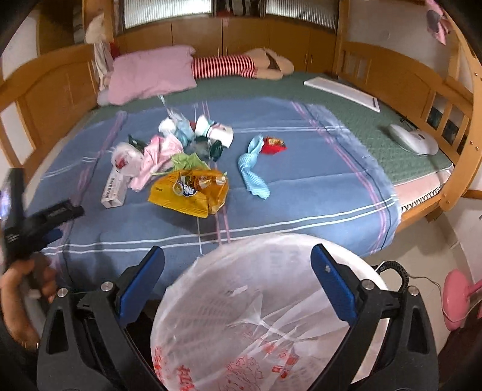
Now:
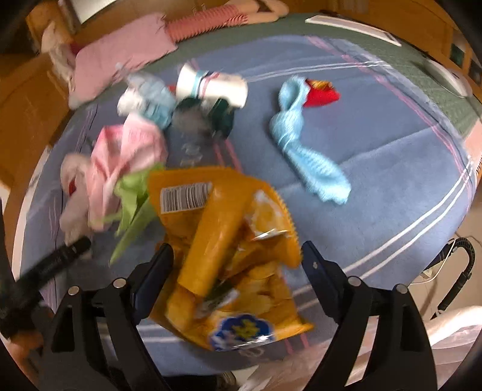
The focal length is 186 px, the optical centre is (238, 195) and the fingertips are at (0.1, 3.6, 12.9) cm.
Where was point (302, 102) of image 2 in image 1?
[258, 150]
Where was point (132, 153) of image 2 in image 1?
[171, 156]
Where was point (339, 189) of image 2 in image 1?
[262, 191]
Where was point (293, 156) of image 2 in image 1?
[244, 174]
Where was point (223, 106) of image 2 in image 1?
[218, 144]
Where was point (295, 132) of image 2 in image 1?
[249, 164]
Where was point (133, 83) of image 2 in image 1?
[174, 118]
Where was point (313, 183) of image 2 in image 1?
[249, 186]
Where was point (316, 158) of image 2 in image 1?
[254, 176]
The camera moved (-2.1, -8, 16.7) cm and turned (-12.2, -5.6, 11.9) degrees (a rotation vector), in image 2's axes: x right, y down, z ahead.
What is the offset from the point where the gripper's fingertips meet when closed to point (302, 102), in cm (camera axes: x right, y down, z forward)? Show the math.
Match in image 1: (258, 150)
Lens distortion: too large to triangulate
Estimated depth: about 17.2 cm
Right of the camera: about 6.8 cm
Down from the camera: about -10.0 cm
From the fingertips = (right, down, depth) - fingertips = (6.8, -10.0, 17.2) - (0.1, 3.6, 12.9) = (6.7, -13.6, 4.3) cm
Would closing now pinch that exact spot? no
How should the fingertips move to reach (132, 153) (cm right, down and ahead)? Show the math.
Match in image 1: (171, 156)
Lens distortion: too large to triangulate
Estimated depth: about 16.0 cm
Right of the camera: about -10.6 cm
Down from the camera: about -4.2 cm
From the fingertips = (right, down, depth) - fingertips = (-10.6, -4.2, 16.0) - (0.1, 3.6, 12.9) = (-10.7, -7.8, 3.1) cm
Would closing now pinch that exact spot? no
